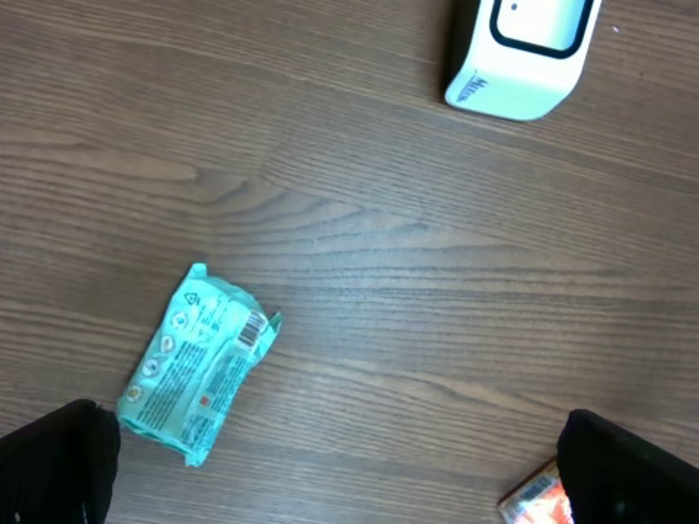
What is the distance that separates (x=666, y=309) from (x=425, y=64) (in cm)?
30.3

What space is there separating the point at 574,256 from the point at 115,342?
376 millimetres

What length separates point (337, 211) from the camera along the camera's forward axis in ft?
1.22

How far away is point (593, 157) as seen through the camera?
16.61 inches

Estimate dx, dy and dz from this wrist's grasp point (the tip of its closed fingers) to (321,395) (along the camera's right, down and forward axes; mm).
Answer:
(-18, 68, 268)

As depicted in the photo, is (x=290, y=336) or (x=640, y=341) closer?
(x=290, y=336)

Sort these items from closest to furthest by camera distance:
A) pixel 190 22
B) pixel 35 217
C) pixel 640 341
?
pixel 35 217
pixel 190 22
pixel 640 341

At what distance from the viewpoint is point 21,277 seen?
324 millimetres

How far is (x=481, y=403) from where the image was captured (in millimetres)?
389

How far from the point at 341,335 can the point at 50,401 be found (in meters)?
0.21

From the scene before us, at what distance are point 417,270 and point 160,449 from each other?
23.6cm

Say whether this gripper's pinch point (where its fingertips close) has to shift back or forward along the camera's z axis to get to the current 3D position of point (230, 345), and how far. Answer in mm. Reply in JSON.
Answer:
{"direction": "forward", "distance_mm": 236}

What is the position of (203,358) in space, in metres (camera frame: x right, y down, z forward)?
(-0.102, 0.067, 0.326)

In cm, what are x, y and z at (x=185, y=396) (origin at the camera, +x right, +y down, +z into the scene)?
(-11.2, 9.2, 31.7)

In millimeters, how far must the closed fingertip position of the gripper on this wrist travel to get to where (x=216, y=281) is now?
266

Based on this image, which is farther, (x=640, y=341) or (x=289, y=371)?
(x=640, y=341)

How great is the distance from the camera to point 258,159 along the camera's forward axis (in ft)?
1.19

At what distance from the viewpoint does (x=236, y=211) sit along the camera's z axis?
357mm

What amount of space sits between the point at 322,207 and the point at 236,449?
0.636ft

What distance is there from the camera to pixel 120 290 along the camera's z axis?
0.34m

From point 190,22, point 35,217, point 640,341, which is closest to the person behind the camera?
point 35,217

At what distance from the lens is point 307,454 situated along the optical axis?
35.8cm

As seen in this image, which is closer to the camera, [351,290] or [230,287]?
[230,287]

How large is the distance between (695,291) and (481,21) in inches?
12.36

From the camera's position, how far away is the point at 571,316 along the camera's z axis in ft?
1.34

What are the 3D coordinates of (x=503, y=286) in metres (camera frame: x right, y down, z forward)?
(0.127, 0.020, 0.398)

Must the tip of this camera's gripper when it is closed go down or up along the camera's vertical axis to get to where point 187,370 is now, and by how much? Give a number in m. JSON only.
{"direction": "down", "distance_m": 0.041}
